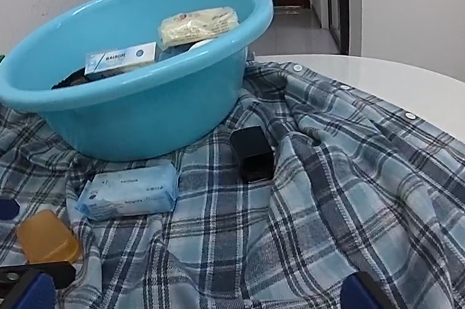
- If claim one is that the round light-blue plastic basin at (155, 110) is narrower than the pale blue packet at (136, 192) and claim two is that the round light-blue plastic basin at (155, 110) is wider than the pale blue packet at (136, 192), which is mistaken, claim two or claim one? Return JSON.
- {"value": "claim one"}
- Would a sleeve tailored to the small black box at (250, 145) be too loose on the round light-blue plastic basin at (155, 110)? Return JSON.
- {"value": "no"}
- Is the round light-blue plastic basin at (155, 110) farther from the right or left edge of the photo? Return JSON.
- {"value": "right"}
